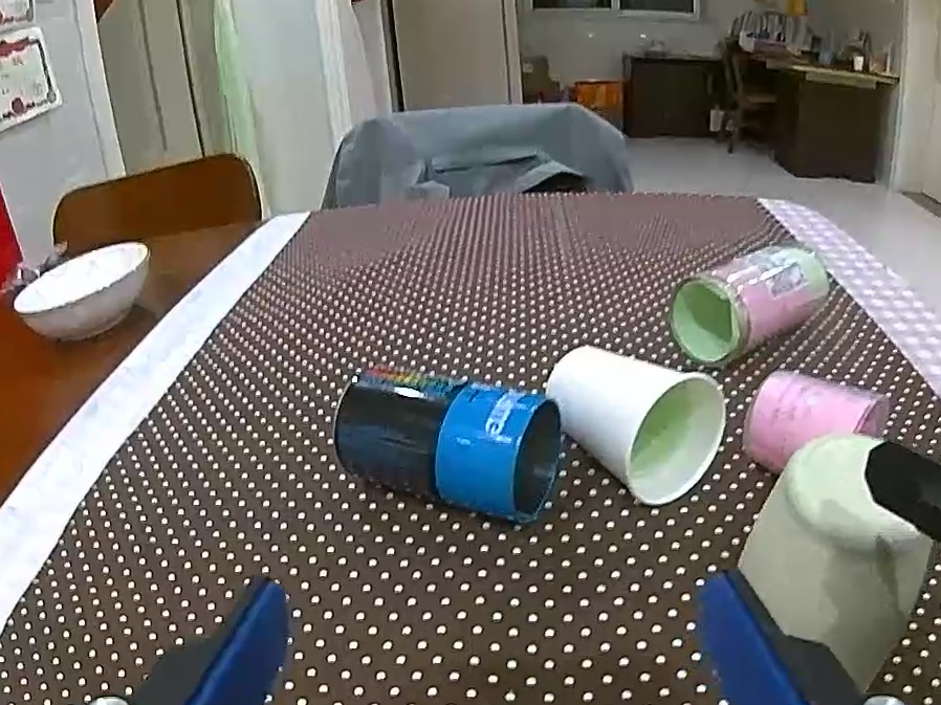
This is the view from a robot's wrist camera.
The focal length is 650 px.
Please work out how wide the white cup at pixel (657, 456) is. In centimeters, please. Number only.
6.2

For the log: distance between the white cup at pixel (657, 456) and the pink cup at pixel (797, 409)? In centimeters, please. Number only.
8.4

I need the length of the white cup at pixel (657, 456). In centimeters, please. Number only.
10.2

